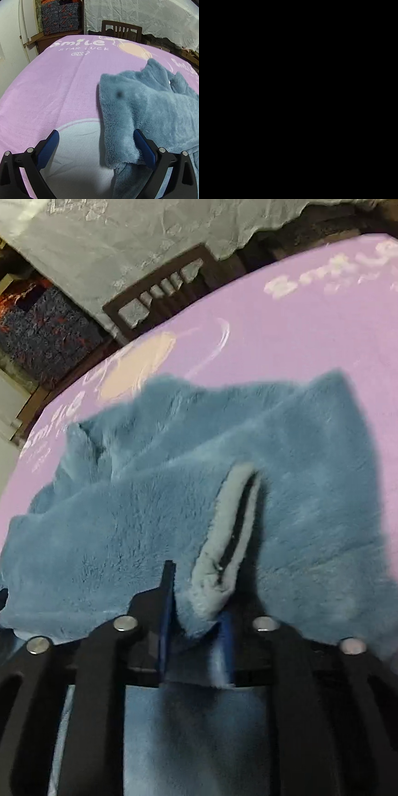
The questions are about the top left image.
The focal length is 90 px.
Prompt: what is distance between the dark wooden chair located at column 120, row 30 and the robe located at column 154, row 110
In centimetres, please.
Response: Best guess: 77.8 centimetres.

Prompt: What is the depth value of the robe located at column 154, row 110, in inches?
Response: I'd say 4.3 inches.

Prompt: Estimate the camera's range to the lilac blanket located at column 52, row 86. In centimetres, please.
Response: The lilac blanket located at column 52, row 86 sits about 17.4 centimetres away.

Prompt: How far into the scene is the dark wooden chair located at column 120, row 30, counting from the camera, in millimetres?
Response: 612 millimetres.

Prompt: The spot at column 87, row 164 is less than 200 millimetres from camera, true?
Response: Yes.

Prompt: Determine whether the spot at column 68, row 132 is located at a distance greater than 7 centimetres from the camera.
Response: Yes.

